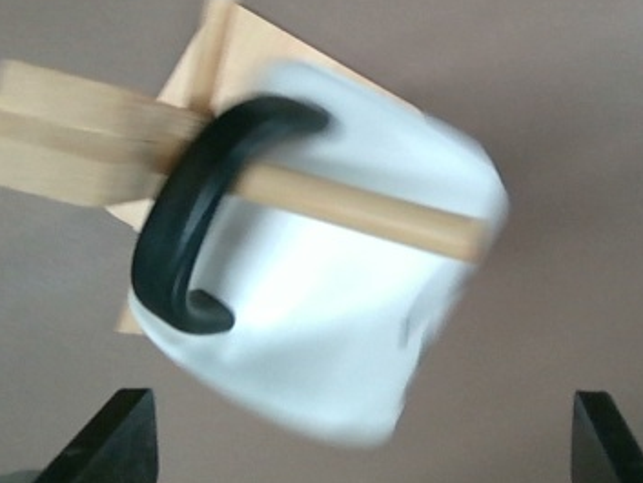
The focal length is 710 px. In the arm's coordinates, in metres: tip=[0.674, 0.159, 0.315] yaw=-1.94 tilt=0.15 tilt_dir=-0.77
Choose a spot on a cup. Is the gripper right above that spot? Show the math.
Cup: at (341, 283)
Spot straight below the gripper: (367, 392)
Error right in the image ≈ -0.006 m
Error up in the image ≈ 0.032 m
Image right, in the arm's axes = (cos(yaw), sin(yaw)) = (cos(-1.94), sin(-1.94)) = (-0.361, -0.933)
Image up, in the arm's axes = (-sin(yaw), cos(yaw)) = (0.933, -0.361)
Move = error right * image right + error up * image up = -0.006 * (-0.361, -0.933) + 0.032 * (0.933, -0.361) = (0.032, -0.006) m
New position = tip + move = (0.674, 0.159) + (0.032, -0.006) = (0.706, 0.153) m
Length of the move = sqrt(0.032^2 + (-0.006)^2) = 0.033 m
Lined up (within 0.02 m)? 0.033 >= 0.02, so no
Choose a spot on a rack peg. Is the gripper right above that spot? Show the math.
Rack peg: at (368, 201)
Spot straight below the gripper: (367, 392)
Error right in the image ≈ 0.002 m
Error up in the image ≈ 0.053 m
Image right, in the arm's axes = (cos(yaw), sin(yaw)) = (cos(-1.94), sin(-1.94)) = (-0.361, -0.933)
Image up, in the arm's axes = (-sin(yaw), cos(yaw)) = (0.933, -0.361)
Move = error right * image right + error up * image up = 0.002 * (-0.361, -0.933) + 0.053 * (0.933, -0.361) = (0.049, -0.021) m
New position = tip + move = (0.674, 0.159) + (0.049, -0.021) = (0.723, 0.138) m
Length of the move = sqrt(0.049^2 + (-0.021)^2) = 0.053 m
Lined up (within 0.02 m)? 0.053 >= 0.02, so no
